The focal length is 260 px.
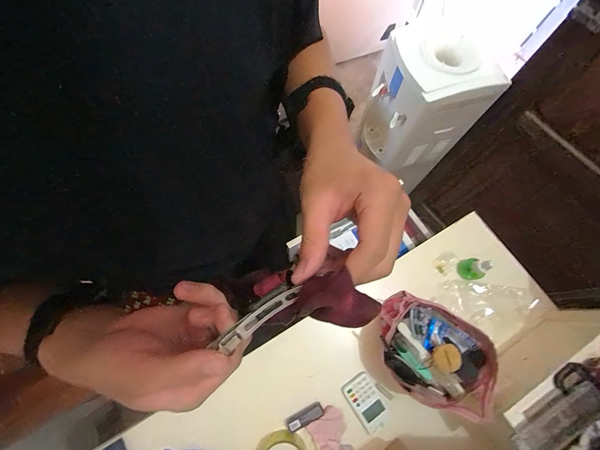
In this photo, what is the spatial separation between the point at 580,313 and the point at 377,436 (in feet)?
1.450

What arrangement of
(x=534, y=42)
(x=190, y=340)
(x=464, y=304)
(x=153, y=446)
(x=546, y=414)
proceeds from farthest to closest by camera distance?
(x=534, y=42)
(x=464, y=304)
(x=153, y=446)
(x=546, y=414)
(x=190, y=340)

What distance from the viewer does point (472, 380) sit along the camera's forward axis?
0.422m

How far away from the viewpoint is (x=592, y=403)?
37.1 centimetres

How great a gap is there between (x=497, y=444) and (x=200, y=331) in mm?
595

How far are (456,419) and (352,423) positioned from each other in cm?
19.2

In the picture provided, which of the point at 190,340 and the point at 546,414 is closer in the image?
the point at 190,340

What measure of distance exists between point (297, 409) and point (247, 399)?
101 mm

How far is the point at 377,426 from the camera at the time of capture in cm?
47.9

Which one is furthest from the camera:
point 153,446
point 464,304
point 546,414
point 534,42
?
point 534,42

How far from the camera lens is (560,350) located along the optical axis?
485 millimetres

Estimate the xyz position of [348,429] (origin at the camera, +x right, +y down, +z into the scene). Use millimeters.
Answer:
(88, 370, 477)

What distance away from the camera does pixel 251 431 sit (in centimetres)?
48.9

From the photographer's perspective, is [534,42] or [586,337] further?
[534,42]

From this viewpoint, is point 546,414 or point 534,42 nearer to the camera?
point 546,414

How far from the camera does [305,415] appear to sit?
0.470m

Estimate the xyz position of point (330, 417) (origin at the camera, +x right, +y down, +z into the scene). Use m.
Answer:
(0.054, 0.344, 0.470)

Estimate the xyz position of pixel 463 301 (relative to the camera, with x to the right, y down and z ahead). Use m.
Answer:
(0.339, 0.158, 0.545)

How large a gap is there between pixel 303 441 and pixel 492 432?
1.121ft

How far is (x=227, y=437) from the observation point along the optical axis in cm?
48.6

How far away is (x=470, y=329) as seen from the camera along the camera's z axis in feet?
1.465

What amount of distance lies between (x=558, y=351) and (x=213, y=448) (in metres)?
0.654

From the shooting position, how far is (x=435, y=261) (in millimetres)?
578
